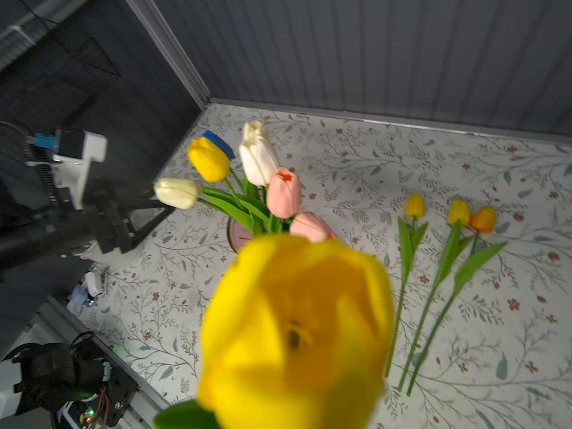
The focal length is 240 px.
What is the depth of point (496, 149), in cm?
48.9
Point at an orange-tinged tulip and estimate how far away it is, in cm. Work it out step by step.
Pixel: (283, 197)
Opposite edges: (279, 217), (290, 171)
Apparent size = √((290 - 279)² + (217 - 171)²) = 47 px
True size ≈ 4.2 cm
Depth = focal length × true size / apparent size = 240 × 4.2 / 47 = 21.4 cm
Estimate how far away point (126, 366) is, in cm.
50.6
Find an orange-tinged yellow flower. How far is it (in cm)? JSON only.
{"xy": [483, 219], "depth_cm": 41.2}
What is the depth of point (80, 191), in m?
0.300
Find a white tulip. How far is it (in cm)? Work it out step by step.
Pixel: (257, 154)
Opposite edges: (240, 159), (273, 148)
Apparent size = √((273 - 240)² + (159 - 148)²) = 35 px
True size ≈ 3.4 cm
Depth = focal length × true size / apparent size = 240 × 3.4 / 35 = 23.3 cm
